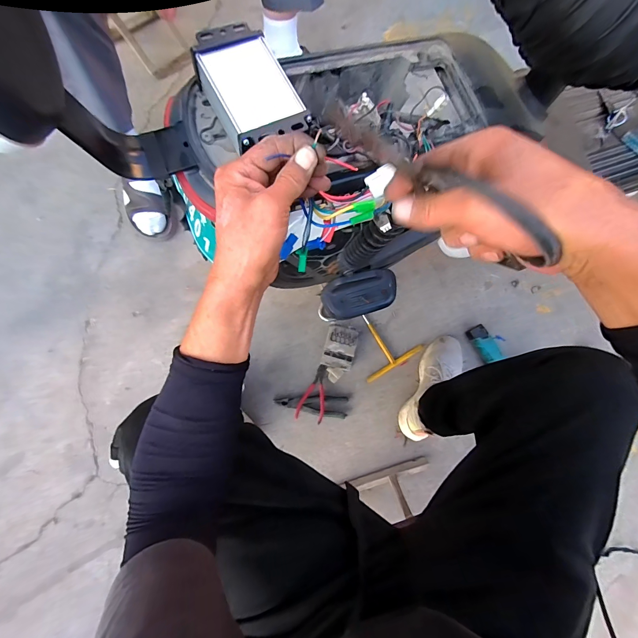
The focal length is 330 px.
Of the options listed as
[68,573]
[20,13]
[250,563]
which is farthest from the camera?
[68,573]

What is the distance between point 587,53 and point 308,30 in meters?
1.17

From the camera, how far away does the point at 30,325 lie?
87.5 cm

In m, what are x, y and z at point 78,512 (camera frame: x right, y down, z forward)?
(-0.560, 0.451, 0.761)

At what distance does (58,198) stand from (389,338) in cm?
102.4

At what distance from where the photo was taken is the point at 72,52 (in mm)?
570

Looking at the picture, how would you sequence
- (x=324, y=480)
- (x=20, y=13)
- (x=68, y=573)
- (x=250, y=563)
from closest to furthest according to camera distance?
(x=20, y=13) → (x=250, y=563) → (x=324, y=480) → (x=68, y=573)

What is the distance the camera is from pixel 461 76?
0.38 meters

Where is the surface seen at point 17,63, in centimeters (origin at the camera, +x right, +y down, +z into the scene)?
(-17.5, -14.9, 19.0)

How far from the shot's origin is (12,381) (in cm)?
86.8

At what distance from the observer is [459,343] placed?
0.87 meters

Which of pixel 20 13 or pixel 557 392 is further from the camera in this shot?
pixel 557 392

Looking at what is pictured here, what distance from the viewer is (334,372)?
85.6 centimetres

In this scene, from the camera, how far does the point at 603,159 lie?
0.64 m

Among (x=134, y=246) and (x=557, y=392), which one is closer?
(x=557, y=392)

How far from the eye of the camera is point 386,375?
0.87m

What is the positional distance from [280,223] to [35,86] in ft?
0.55

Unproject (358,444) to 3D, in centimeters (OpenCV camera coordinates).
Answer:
(10.1, 31.8, 82.8)

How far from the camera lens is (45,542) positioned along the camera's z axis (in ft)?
2.45

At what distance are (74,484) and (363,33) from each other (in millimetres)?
1570

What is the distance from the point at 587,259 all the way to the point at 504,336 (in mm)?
801

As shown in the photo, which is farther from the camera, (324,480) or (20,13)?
(324,480)

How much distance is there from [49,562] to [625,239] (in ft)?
3.59
